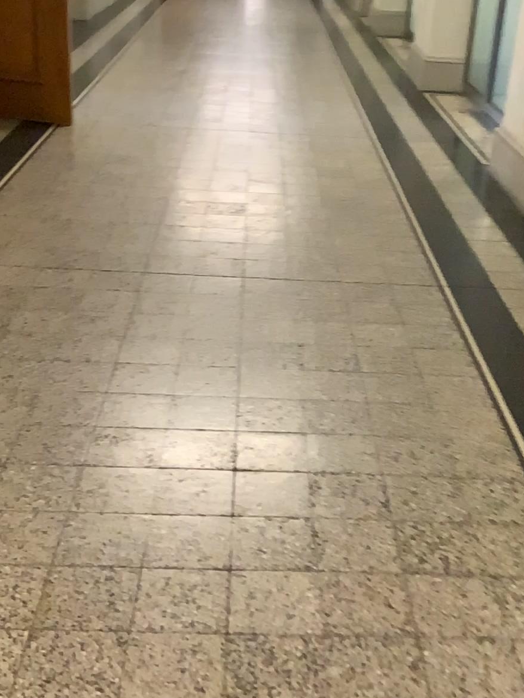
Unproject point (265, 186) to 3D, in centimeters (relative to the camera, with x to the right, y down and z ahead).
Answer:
(2, -84, 493)

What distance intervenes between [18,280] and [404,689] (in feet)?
7.64

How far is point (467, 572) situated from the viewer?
88.4 inches

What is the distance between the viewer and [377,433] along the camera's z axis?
9.17 feet

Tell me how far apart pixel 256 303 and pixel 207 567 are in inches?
59.9

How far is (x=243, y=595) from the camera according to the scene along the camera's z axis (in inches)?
84.7

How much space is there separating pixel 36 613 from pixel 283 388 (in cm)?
116

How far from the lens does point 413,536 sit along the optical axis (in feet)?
7.75

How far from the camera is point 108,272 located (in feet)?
12.5

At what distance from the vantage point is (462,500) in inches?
98.6

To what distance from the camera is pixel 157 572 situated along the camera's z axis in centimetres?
220

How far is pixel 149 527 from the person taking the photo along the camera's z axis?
2355 millimetres

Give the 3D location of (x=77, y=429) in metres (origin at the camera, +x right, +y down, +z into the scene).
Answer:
(-0.52, 0.22, 2.74)

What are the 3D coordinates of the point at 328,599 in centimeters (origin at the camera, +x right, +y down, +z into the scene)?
(15, 55, 215)

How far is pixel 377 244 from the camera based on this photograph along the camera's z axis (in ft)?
13.9
